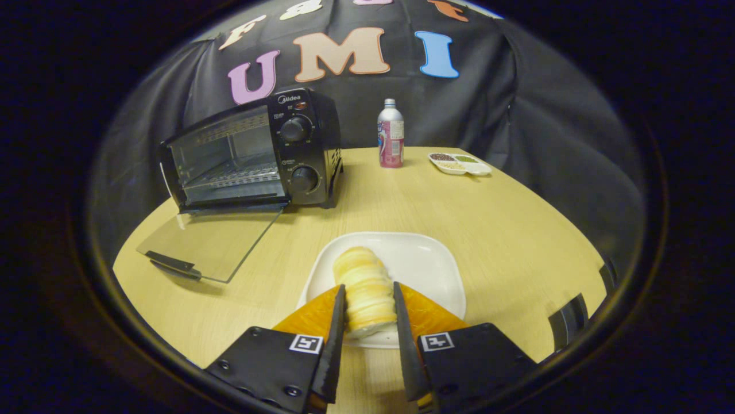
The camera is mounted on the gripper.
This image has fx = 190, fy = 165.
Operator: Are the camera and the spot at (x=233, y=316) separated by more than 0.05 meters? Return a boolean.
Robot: True
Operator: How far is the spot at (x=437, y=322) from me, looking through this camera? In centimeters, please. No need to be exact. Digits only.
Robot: 8
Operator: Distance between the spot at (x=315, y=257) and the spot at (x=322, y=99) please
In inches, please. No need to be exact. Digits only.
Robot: 10
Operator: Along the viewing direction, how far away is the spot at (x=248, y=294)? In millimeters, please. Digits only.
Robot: 151
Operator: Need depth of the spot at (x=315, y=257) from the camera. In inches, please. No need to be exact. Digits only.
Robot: 8
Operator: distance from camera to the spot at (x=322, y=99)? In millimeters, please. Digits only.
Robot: 218
